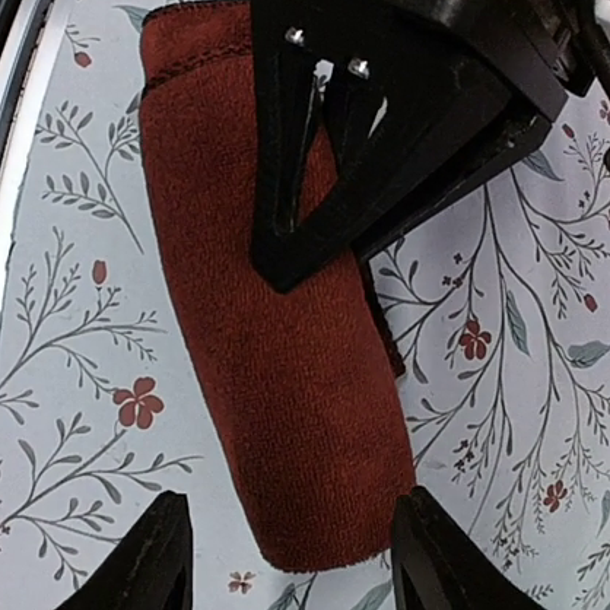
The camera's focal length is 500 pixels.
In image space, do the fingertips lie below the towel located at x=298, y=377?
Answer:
Yes
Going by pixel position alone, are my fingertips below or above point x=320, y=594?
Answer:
Above
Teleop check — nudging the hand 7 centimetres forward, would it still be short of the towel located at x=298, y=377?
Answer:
No
